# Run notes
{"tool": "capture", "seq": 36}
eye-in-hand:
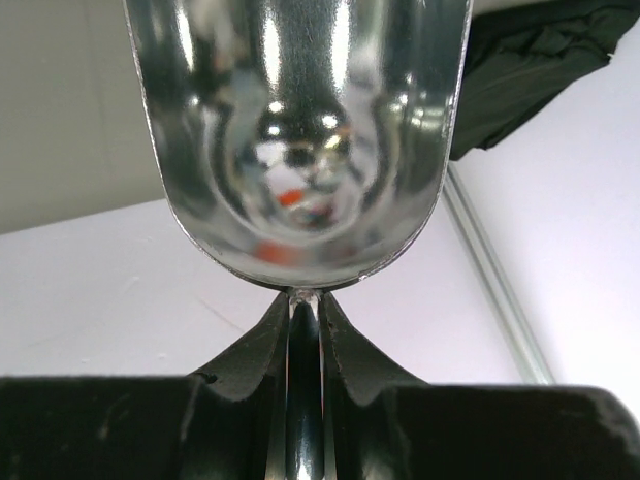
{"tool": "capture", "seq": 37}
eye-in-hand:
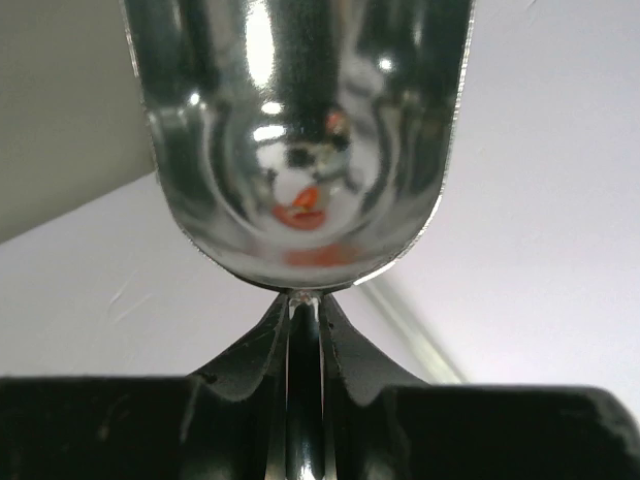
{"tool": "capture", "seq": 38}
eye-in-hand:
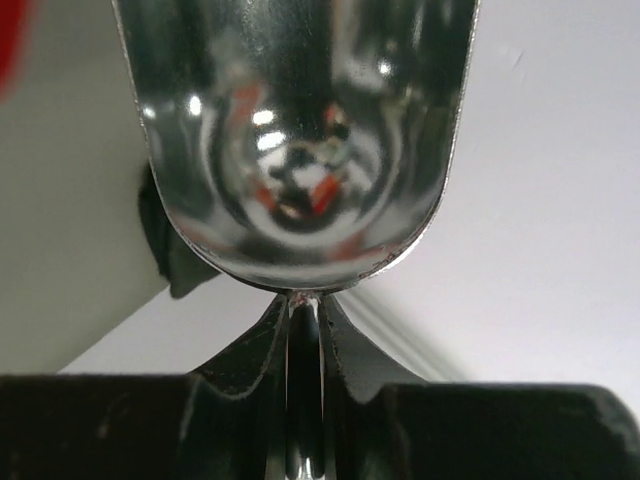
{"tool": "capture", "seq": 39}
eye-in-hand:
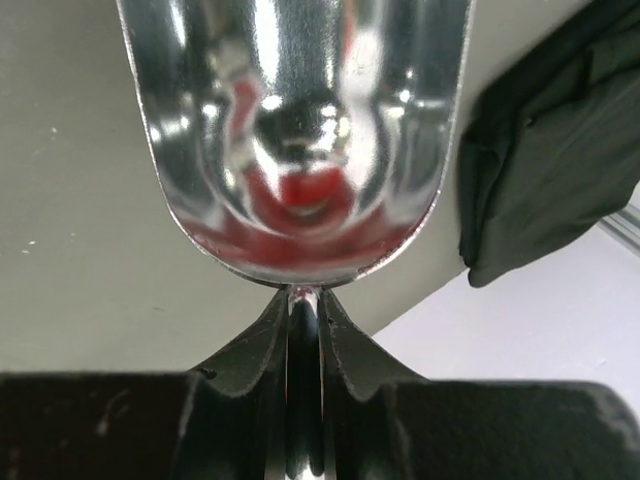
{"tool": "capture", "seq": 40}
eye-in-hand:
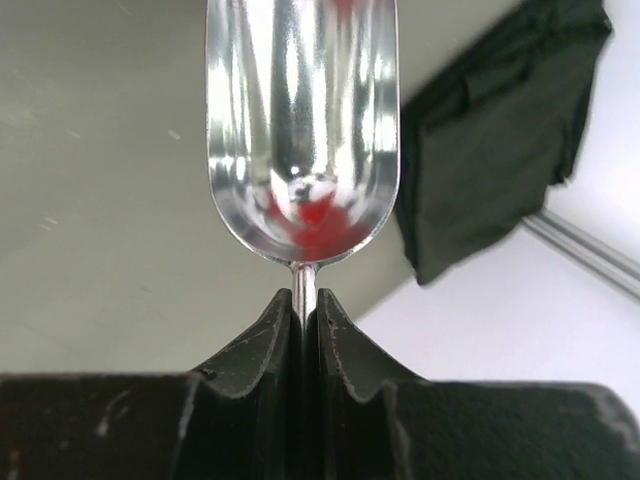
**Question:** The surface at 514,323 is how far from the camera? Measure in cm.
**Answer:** 50.7

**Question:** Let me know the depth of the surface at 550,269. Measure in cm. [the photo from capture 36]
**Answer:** 59.0

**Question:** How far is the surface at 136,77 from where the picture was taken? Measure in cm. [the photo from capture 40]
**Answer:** 20.7

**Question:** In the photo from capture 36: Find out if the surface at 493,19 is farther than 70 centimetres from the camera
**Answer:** No

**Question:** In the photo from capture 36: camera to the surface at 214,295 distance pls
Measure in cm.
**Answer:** 48.7

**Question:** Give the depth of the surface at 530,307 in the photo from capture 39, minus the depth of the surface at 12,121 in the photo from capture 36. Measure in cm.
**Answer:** 21.4

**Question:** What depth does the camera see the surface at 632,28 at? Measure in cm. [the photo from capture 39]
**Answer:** 23.7

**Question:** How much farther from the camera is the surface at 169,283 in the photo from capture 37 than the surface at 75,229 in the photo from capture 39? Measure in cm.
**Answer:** 37.7

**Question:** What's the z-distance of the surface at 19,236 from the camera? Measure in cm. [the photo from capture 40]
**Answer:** 21.9

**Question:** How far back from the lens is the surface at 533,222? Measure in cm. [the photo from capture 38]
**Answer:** 39.1

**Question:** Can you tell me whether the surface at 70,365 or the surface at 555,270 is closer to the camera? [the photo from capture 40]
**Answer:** surface at 70,365

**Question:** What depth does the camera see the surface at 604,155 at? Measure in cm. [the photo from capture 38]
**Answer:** 31.6

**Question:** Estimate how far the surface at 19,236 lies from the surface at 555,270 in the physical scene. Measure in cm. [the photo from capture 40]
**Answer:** 57.4

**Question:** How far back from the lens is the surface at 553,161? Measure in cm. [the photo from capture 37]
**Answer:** 42.7

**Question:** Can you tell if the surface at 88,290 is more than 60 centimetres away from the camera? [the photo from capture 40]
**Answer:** No

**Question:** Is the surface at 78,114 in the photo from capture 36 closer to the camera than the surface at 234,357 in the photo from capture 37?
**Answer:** No

